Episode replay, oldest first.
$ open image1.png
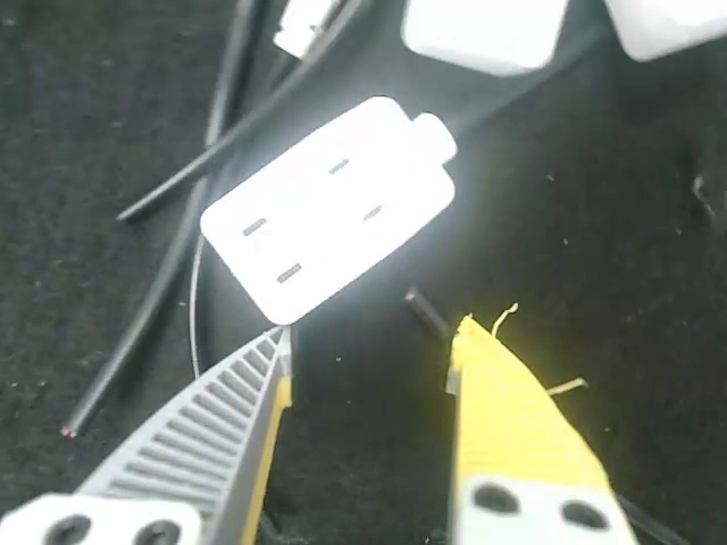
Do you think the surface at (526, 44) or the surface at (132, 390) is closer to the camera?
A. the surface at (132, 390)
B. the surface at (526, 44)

B

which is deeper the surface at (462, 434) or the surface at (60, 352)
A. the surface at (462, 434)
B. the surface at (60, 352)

B

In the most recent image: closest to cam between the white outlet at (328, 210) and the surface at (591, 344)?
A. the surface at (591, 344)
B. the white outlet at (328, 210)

B

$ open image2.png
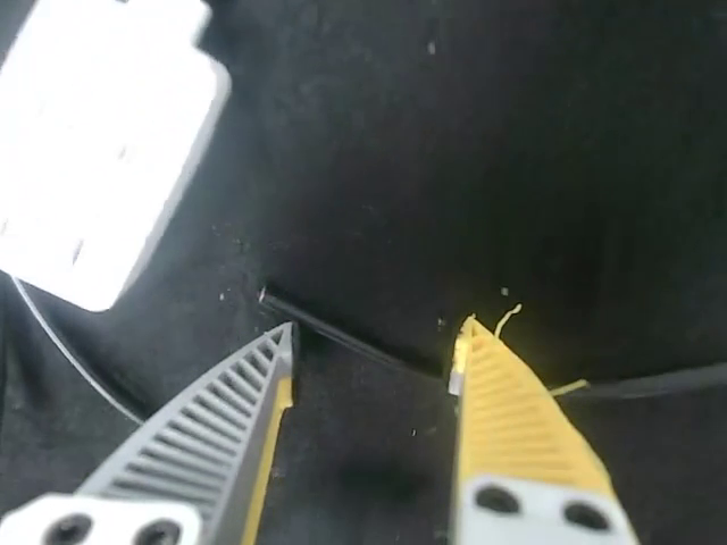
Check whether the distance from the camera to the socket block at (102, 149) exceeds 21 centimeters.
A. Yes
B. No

B

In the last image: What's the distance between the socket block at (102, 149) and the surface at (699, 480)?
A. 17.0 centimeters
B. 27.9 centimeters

A

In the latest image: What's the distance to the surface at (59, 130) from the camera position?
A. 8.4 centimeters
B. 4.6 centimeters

A

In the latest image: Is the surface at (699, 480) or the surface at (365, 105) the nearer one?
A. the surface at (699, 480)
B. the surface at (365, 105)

B

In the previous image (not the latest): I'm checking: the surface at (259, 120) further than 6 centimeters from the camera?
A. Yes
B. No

A

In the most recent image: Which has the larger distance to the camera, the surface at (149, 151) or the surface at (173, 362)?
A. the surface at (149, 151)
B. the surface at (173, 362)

B

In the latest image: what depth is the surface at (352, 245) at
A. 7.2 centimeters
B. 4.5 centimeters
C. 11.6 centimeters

C

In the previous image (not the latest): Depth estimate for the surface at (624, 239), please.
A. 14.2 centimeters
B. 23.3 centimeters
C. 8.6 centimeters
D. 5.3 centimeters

A

